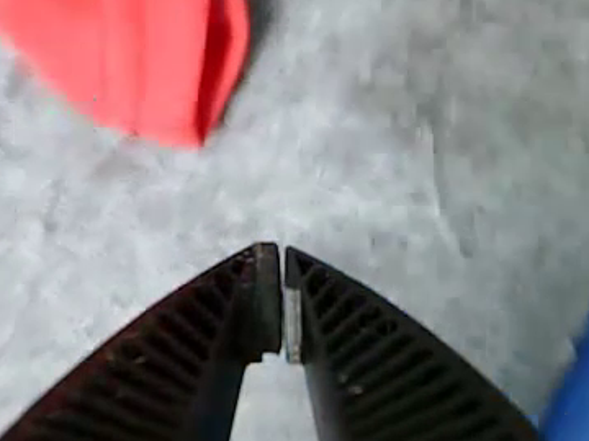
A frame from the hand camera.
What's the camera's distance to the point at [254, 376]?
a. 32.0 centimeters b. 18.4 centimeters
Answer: b
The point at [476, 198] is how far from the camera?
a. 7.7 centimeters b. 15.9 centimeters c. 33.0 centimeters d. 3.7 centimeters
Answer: b
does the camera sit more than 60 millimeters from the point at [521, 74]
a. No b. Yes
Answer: b
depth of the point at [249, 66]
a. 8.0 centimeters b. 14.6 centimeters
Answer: b
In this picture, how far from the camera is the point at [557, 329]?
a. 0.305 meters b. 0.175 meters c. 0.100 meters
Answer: b
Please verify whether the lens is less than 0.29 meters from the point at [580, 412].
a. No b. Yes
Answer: b
